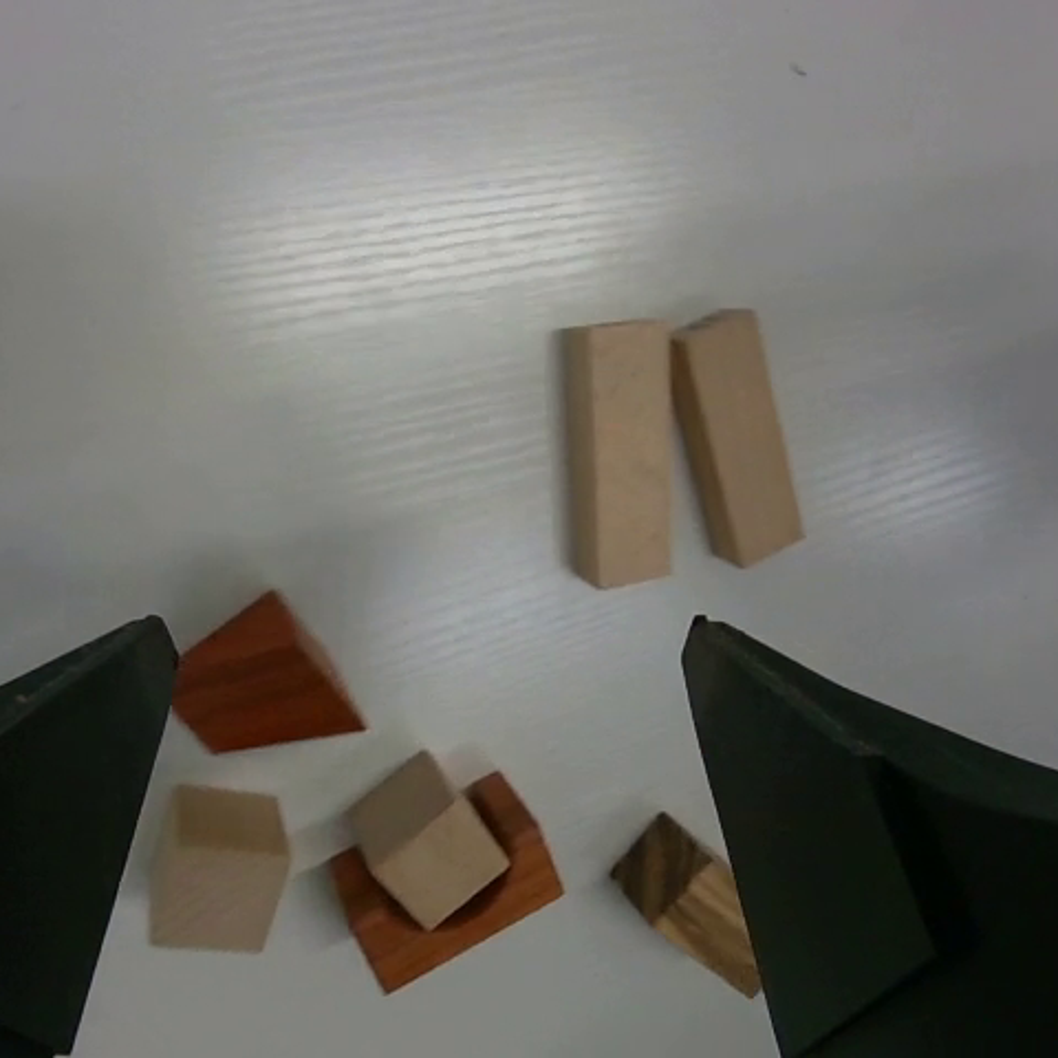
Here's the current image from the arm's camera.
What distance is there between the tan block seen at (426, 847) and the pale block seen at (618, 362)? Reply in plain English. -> Somewhere around 142 mm.
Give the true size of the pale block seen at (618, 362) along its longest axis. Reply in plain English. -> It's about 74 mm long.
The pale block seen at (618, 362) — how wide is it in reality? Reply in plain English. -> Best guess: 29 mm.
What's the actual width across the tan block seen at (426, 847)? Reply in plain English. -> 32 mm wide.
